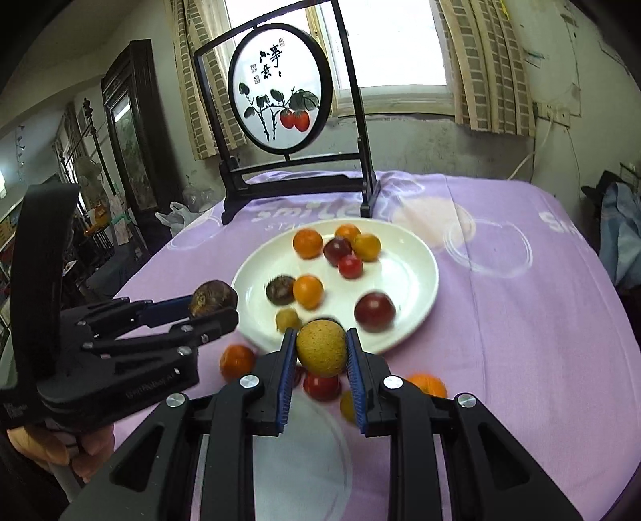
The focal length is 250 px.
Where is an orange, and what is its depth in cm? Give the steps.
Position in the image: (308, 288)
Edges: (295, 281), (321, 300)
Span in pixels = √((321 - 295)² + (300 - 281)²) = 32 px
True span ≈ 3.7 cm
Distance = focal length × true span / span in pixels = 250 × 3.7 / 32 = 28.9 cm
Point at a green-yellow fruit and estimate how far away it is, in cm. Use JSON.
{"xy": [321, 346], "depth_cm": 10.9}
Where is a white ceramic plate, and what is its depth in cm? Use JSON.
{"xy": [406, 270], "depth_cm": 30.4}
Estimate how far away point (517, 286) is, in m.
0.238
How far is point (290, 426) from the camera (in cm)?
18.9
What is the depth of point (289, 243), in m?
0.384
